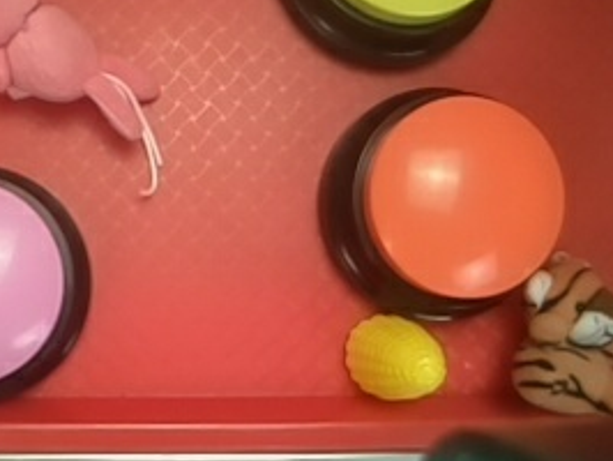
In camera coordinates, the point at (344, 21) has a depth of 11.3 inches.
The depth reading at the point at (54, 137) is 10.9 inches.
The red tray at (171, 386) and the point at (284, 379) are 1.7 inches apart.
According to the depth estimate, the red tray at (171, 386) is 10.9 inches from the camera.
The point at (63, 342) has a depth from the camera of 10.1 inches.
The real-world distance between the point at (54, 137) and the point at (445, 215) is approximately 5.6 inches.
